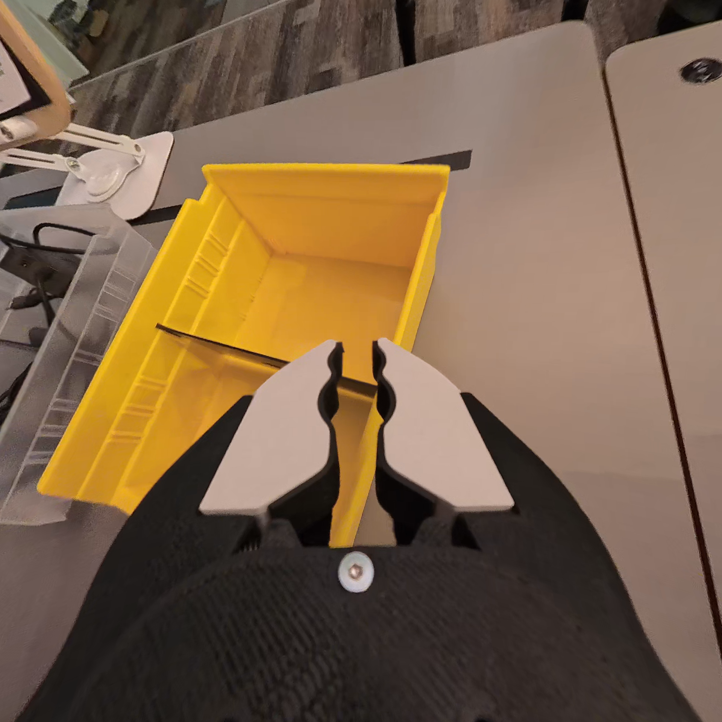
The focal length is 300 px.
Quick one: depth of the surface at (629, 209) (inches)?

It's 10.3 in away.

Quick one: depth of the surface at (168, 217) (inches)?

It's 16.6 in away.

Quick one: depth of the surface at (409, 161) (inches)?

It's 13.1 in away.

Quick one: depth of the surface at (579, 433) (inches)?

It's 8.5 in away.

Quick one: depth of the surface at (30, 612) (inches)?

It's 11.8 in away.

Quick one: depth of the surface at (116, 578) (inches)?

It's 2.1 in away.

